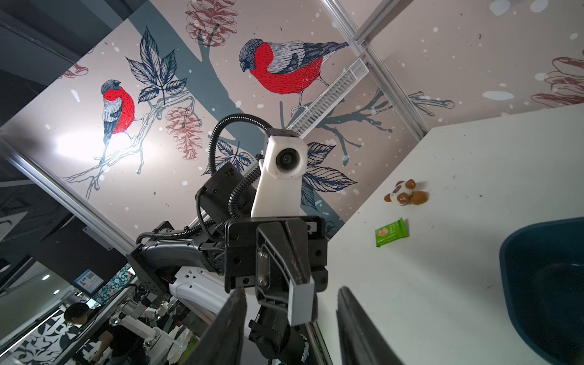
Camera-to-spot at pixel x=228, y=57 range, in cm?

68.7 cm

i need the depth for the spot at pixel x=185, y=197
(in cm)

69.8 cm

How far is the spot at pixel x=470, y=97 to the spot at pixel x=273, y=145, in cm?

71.6 cm

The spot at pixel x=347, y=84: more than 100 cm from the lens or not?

no

